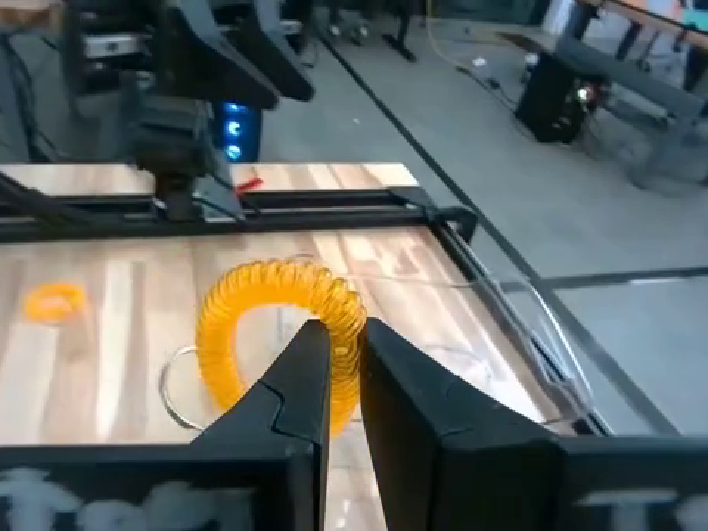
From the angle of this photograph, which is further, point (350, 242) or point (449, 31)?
point (449, 31)

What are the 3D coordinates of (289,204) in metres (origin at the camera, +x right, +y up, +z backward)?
(-0.095, 0.089, -0.692)

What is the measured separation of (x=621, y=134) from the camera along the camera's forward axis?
3.499 m

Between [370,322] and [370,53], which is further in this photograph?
[370,53]

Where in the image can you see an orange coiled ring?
(272, 332)

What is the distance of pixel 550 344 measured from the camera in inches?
23.05

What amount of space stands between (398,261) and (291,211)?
0.165 metres

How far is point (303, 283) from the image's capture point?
0.104 metres

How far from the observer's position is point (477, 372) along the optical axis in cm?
53.4

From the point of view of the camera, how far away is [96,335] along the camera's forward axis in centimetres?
46.2

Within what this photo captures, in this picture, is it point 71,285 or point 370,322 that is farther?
point 71,285

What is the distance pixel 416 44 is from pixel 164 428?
5.088m

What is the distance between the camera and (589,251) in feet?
8.130

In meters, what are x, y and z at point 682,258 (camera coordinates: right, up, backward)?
(1.658, 0.035, -2.595)

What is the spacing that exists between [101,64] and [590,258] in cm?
252.5

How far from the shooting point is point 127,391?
1.391 feet

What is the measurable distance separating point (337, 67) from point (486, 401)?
419.9 centimetres

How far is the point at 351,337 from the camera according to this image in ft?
0.341
